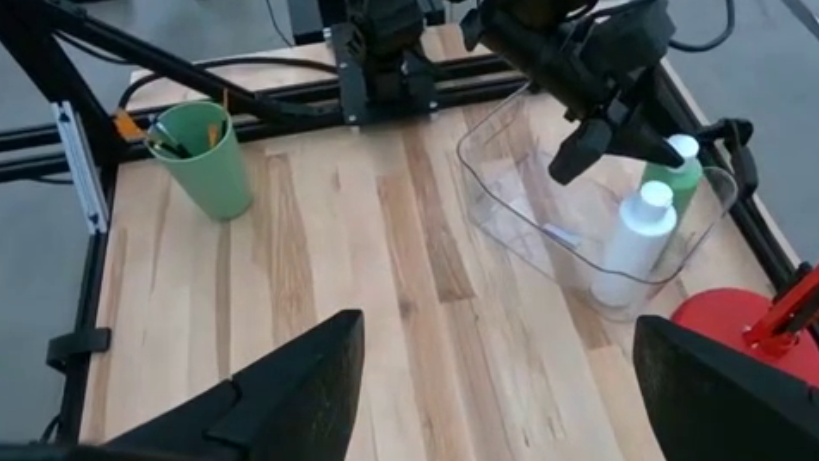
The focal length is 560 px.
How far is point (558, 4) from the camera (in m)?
0.394
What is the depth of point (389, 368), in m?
0.559
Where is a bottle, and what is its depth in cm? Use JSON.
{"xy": [646, 222], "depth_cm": 47.7}
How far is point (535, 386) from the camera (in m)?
0.547
